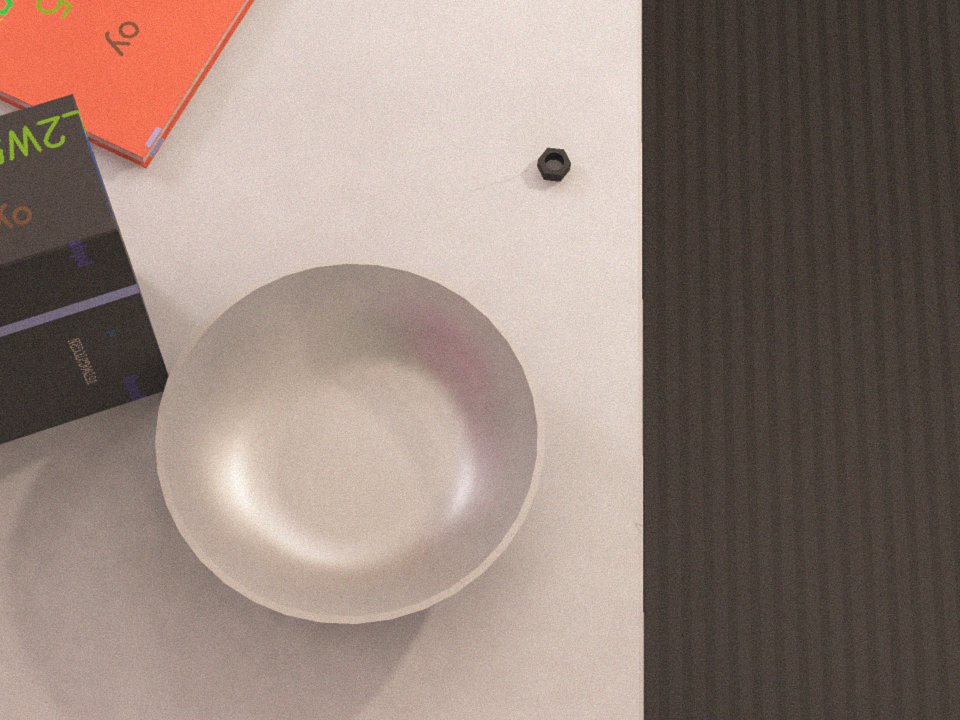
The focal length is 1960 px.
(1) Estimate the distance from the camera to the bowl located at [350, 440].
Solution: 811 millimetres
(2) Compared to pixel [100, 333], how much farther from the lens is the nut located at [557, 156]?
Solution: 113 millimetres
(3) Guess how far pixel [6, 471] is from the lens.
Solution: 807 millimetres
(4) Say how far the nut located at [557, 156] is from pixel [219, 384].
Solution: 183 millimetres
